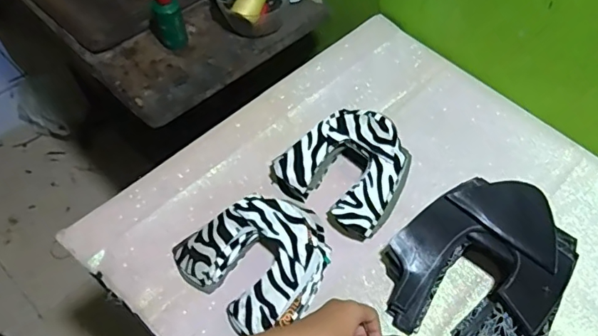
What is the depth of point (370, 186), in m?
0.629
